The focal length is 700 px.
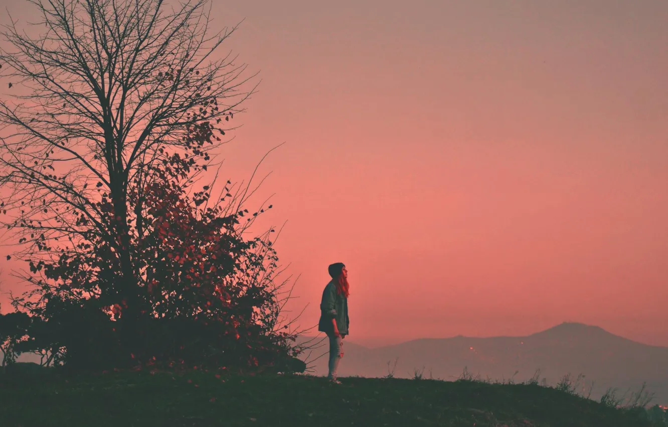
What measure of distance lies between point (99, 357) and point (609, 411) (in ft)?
40.4

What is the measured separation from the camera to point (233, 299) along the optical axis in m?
19.4

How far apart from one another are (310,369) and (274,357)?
1512 millimetres

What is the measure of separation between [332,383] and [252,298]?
5.76 metres

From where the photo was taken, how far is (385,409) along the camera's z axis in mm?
13078

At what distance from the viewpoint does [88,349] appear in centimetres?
1792

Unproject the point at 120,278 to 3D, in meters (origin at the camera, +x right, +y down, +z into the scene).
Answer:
(-5.79, 1.76, 18.94)

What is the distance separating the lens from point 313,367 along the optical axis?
21297 mm

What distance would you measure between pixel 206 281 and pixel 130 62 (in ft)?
24.1

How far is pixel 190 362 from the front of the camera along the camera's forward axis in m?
18.7

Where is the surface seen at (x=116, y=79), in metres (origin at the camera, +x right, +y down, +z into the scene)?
(-6.54, -4.01, 21.02)

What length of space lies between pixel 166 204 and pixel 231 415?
304 inches

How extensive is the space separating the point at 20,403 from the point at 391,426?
733 cm

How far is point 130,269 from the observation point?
62.1ft

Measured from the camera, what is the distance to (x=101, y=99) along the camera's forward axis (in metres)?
20.9

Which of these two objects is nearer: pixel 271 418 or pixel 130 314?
pixel 271 418

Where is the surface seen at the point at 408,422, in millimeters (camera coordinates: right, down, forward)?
(1337, 3725, 12484)

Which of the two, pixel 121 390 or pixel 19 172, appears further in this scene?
pixel 19 172

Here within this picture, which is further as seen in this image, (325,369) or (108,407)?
(325,369)

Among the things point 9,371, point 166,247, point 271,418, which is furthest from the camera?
point 9,371

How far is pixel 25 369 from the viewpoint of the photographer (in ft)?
82.3

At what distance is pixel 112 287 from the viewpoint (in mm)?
18938

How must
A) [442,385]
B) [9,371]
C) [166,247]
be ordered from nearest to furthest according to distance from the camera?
[442,385] → [166,247] → [9,371]
